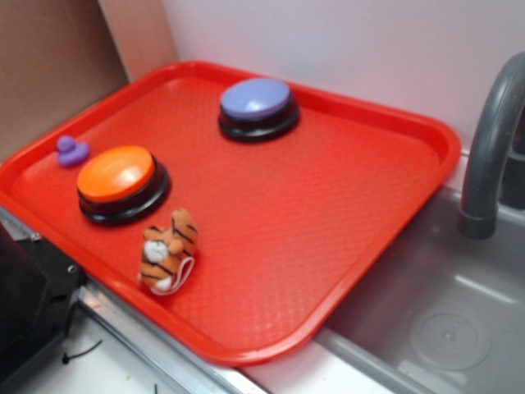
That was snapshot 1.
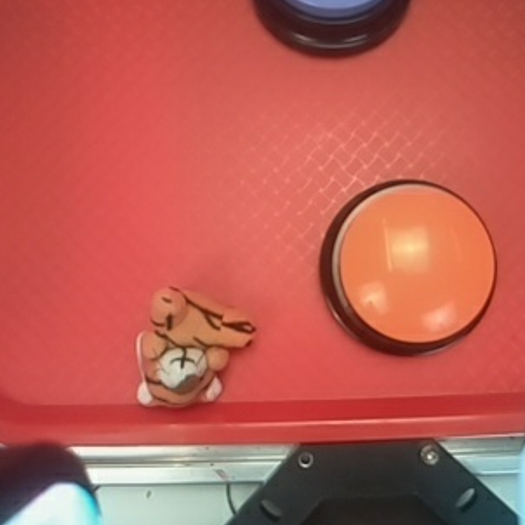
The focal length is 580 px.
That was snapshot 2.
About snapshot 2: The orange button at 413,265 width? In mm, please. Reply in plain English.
roughly 80 millimetres
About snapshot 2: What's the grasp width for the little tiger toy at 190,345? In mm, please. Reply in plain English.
Probably around 46 millimetres.
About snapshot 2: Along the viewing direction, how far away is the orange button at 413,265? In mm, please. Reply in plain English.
265 millimetres, roughly.
